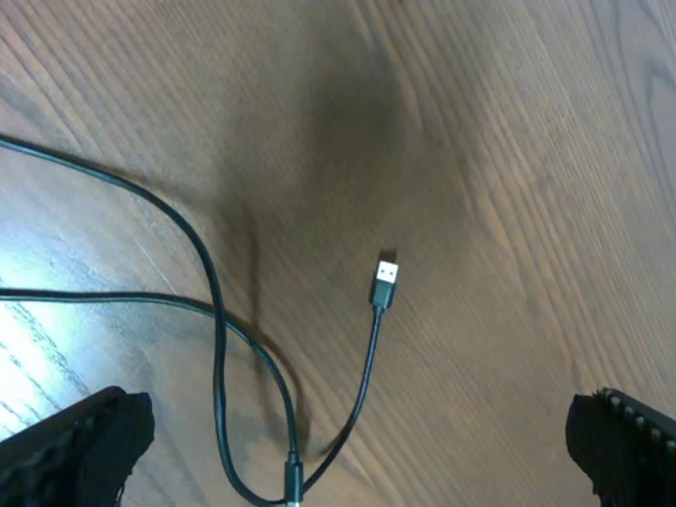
Question: I'd like the distance from the camera to the spot at pixel column 418, row 314. I need it in cm.
Answer: about 32.1 centimetres

Question: depth from camera for the spot at pixel column 545, row 72
I need it in cm.
Answer: about 35.8 centimetres

Question: Compute the depth of the spot at pixel column 359, row 207 in camera coordinates. I need it in cm.
Answer: about 30.0 centimetres

Question: Is the spot at pixel column 651, row 151 more than 80 centimetres from where the picture was taken? Return a boolean.
Answer: false

Question: Can you tell me whether the spot at pixel column 668, row 252 or the spot at pixel column 511, row 244 is closer to the camera?
Answer: the spot at pixel column 511, row 244

Question: Checking: how far is the spot at pixel column 549, row 31 from my camera right now? I need it in cm.
Answer: about 35.8 centimetres

